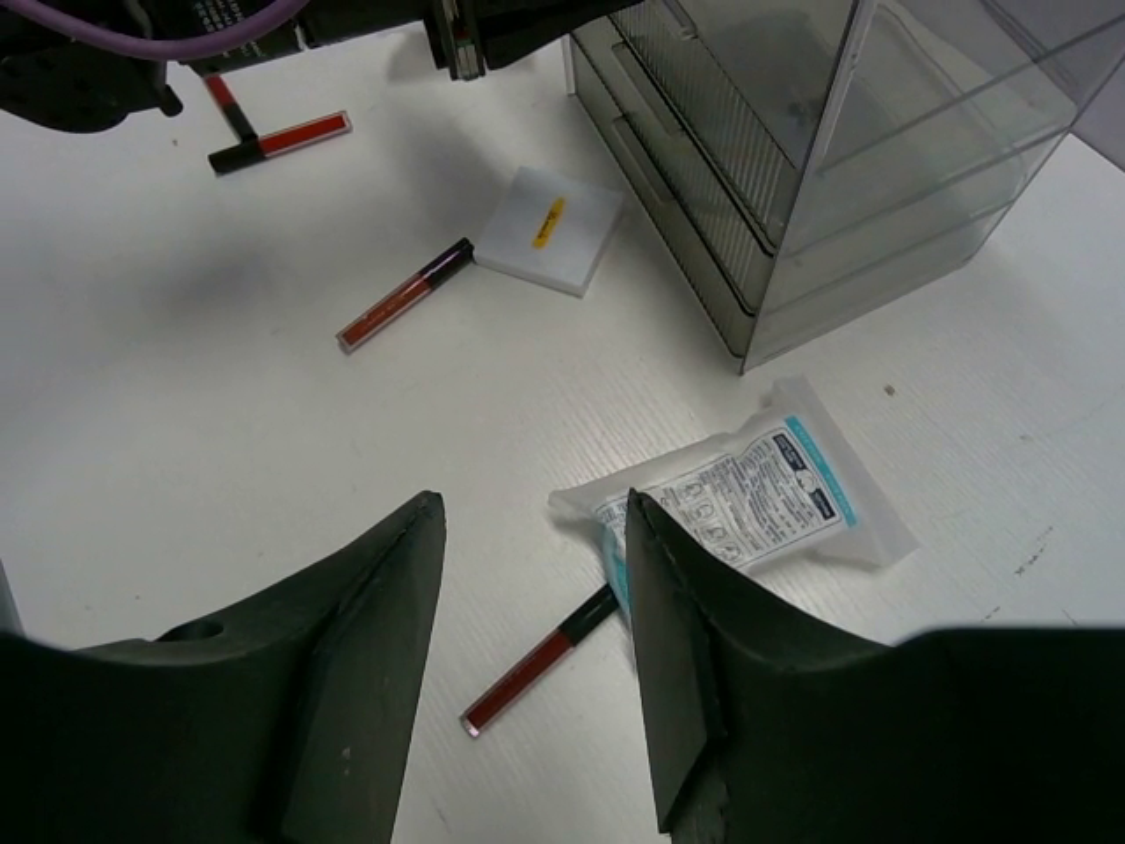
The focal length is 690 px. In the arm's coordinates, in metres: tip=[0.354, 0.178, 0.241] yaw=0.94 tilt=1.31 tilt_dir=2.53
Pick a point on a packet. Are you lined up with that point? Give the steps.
Packet: pixel (767, 491)
Spot straight below the gripper: (582, 640)
Error right in the image ~ 0.091 m
Error up in the image ~ 0.064 m
Image right, in the arm's axes = (cos(yaw), sin(yaw)) = (cos(0.94), sin(0.94)) = (0.590, 0.808)
Image up, in the arm's axes = (-sin(yaw), cos(yaw)) = (-0.808, 0.590)
Move = error right * image right + error up * image up = 0.091 * (0.590, 0.808) + 0.064 * (-0.808, 0.590) = (0.002, 0.111) m
New position = tip + move = (0.354, 0.178) + (0.002, 0.111) = (0.356, 0.289) m
Length of the move = sqrt(0.002**2 + 0.111**2) = 0.111 m
Lined up (within 0.02 m)? 0.111 >= 0.02, so no
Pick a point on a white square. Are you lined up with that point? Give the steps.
White square: pixel (549, 232)
Spot straight below the gripper: (582, 640)
Error right in the image ~ -0.020 m
Error up in the image ~ 0.249 m
Image right, in the arm's axes = (cos(yaw), sin(yaw)) = (cos(0.94), sin(0.94)) = (0.590, 0.808)
Image up, in the arm's axes = (-sin(yaw), cos(yaw)) = (-0.808, 0.590)
Move = error right * image right + error up * image up = -0.020 * (0.590, 0.808) + 0.249 * (-0.808, 0.590) = (-0.213, 0.131) m
New position = tip + move = (0.354, 0.178) + (-0.213, 0.131) = (0.141, 0.309) m
Length of the move = sqrt((-0.213)**2 + 0.131**2) = 0.250 m
Lined up (within 0.02 m)? 0.250 >= 0.02, so no
